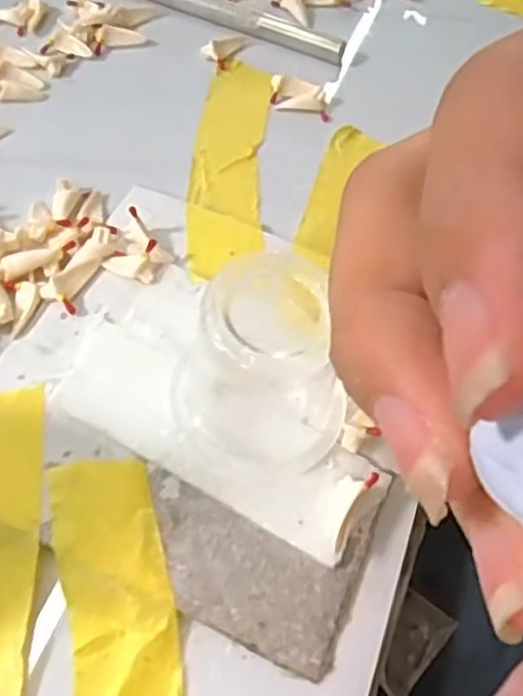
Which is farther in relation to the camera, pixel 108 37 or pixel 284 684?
pixel 108 37

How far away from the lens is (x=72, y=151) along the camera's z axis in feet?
0.658

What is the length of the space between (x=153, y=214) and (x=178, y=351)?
45 mm

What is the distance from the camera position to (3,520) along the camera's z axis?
143 mm

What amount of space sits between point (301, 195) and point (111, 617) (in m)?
0.118

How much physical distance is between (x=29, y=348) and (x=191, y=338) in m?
0.037

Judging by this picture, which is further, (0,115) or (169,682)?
(0,115)

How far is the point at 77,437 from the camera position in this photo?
152 millimetres

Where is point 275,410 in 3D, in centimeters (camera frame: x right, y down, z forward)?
(0.3, 1.3, 15.6)

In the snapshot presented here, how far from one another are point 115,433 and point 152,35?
144mm

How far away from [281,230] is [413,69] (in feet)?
0.294

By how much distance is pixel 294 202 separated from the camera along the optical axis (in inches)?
7.75

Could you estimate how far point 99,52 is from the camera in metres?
0.221

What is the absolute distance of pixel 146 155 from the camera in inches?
7.94

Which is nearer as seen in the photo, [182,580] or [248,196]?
[182,580]

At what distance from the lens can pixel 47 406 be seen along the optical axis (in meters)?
0.155

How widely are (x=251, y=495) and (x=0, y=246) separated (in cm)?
8.6

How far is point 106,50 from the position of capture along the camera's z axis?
0.223m

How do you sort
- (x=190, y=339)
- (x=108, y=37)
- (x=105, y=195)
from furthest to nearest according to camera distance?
(x=108, y=37) > (x=105, y=195) > (x=190, y=339)

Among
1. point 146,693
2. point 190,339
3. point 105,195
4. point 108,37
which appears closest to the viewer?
point 146,693

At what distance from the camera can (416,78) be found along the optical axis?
0.231 meters

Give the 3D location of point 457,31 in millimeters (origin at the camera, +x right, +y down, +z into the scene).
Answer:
(70, -114, 244)

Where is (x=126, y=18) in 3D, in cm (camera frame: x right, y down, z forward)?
(-4.5, -11.0, 22.5)
